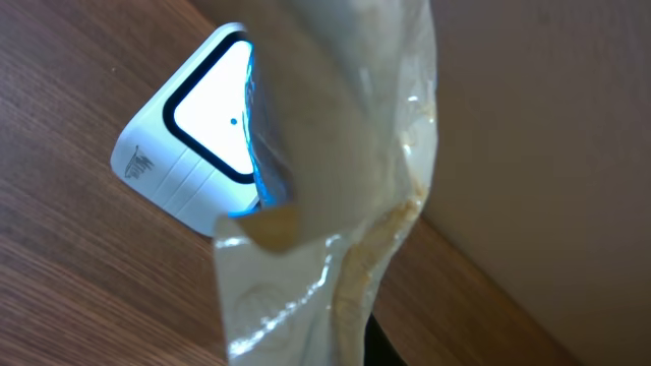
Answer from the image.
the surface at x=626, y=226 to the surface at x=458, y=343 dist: 21 cm
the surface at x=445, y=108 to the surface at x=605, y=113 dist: 11 cm
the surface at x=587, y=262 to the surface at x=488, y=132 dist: 21 cm
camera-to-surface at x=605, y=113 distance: 23 cm
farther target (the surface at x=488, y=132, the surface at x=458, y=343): the surface at x=458, y=343
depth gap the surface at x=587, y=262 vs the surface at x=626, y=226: 6 cm
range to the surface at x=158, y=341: 22 cm
